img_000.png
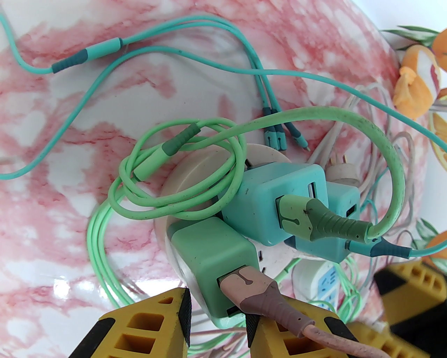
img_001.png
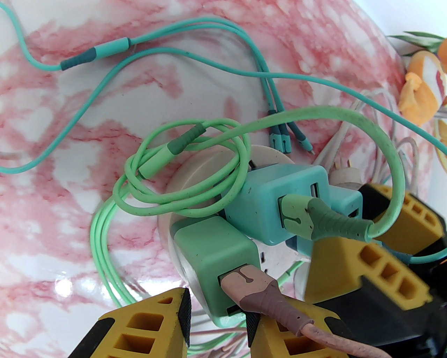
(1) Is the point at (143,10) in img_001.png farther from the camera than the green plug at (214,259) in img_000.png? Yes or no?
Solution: yes
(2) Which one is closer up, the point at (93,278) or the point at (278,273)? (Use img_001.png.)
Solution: the point at (93,278)
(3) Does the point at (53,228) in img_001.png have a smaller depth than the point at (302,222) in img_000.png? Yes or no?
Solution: no
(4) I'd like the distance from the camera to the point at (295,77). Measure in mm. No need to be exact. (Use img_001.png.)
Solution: 171 mm
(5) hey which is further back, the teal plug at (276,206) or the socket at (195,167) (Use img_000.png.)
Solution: the socket
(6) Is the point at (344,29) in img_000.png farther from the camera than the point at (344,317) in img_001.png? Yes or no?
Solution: yes
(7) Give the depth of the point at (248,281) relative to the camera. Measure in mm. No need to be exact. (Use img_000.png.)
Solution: 73 mm
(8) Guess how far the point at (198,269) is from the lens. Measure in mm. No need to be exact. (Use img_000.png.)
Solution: 78 mm
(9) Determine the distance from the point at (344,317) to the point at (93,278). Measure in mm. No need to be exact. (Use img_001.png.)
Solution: 146 mm
